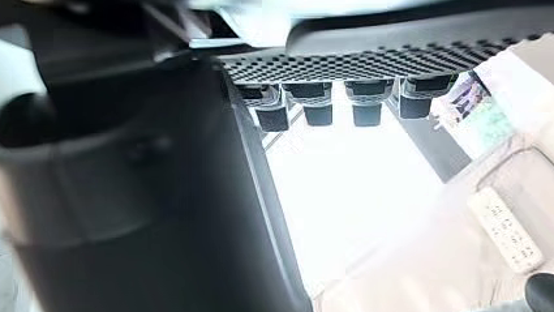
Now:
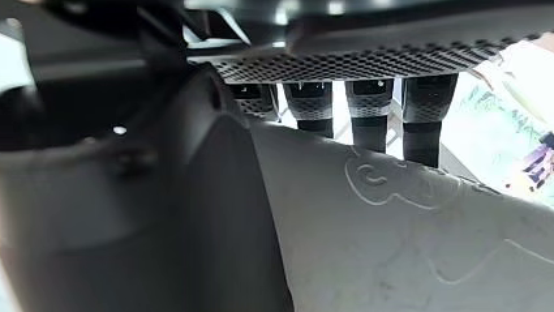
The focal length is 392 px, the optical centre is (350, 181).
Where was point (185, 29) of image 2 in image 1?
on the gripper
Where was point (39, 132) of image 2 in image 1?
on the gripper
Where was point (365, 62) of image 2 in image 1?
on the gripper
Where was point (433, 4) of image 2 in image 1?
on the gripper
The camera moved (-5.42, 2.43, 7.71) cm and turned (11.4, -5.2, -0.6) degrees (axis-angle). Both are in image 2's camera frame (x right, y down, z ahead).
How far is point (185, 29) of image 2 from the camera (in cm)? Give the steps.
In image 1: it moves with the camera, so can't triangulate
Estimated depth ≈ 5.6 cm
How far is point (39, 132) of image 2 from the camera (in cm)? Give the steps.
In image 1: it moves with the camera, so can't triangulate
Estimated depth ≈ 4.3 cm
